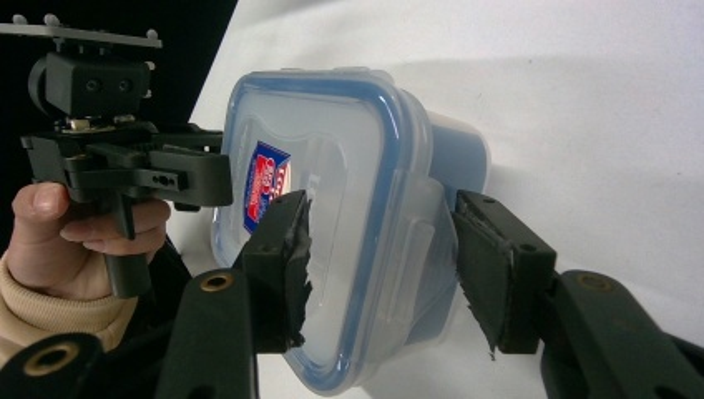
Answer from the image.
> Which is at less depth: pixel (550, 187) or pixel (342, 300)?
pixel (342, 300)
> How much distance separates the camera from the container at (331, 192) in metres?
approximately 0.089 m
